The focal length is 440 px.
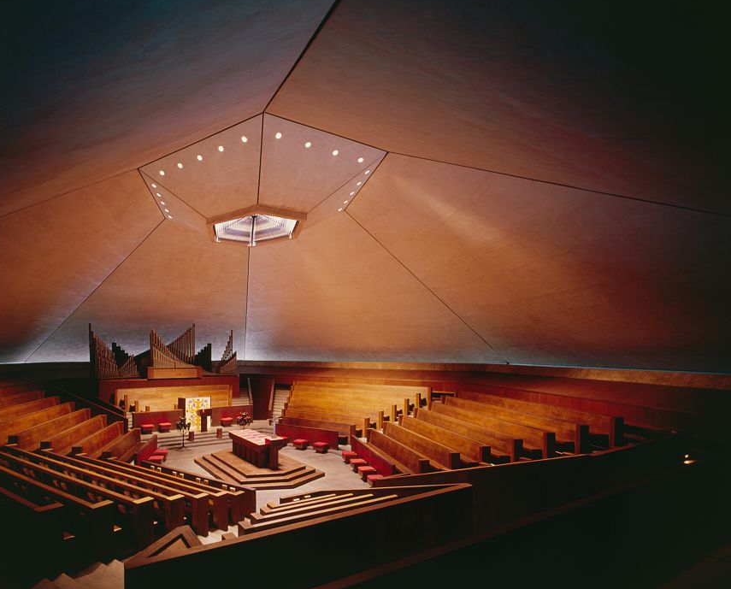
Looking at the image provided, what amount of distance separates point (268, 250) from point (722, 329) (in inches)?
280

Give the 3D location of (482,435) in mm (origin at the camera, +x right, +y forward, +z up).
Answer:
(1447, 5339, -1742)

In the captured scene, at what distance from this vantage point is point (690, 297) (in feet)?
14.9

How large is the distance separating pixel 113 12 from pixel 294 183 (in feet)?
14.0

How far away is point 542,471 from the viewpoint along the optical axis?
3.57 meters

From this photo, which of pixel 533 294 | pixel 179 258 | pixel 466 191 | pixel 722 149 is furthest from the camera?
pixel 179 258

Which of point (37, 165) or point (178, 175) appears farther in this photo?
point (178, 175)

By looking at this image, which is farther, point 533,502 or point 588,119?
point 533,502

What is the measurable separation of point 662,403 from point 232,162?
6.17 m

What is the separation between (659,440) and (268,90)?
488cm

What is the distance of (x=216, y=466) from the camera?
669cm

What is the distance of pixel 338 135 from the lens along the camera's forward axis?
5.03 m

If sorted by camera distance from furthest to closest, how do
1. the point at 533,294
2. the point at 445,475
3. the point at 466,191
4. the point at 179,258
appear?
the point at 179,258, the point at 533,294, the point at 466,191, the point at 445,475

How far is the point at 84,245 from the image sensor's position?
6532 millimetres

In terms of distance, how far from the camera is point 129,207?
6.36 meters

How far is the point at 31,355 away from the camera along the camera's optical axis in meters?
8.95

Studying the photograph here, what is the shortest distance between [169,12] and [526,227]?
14.2ft

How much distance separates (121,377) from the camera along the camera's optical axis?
8887 mm

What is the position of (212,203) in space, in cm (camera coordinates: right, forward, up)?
(-224, 650, 134)

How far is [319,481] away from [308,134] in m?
4.58

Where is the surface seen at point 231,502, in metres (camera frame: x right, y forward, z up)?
(-1.34, 4.39, -2.08)

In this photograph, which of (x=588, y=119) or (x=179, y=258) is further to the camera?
(x=179, y=258)

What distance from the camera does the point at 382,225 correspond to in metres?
6.80
